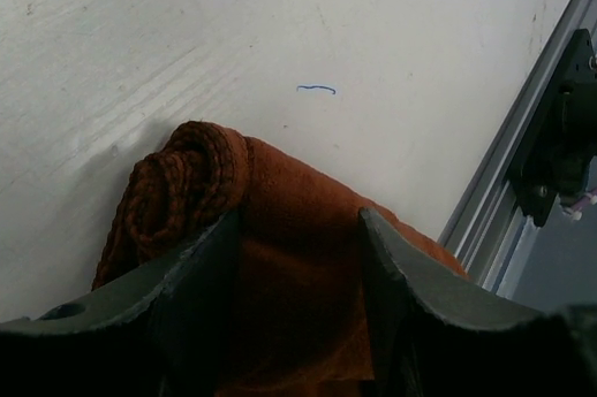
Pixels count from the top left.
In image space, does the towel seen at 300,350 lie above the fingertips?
No.
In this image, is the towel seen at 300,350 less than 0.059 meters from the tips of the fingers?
Yes.
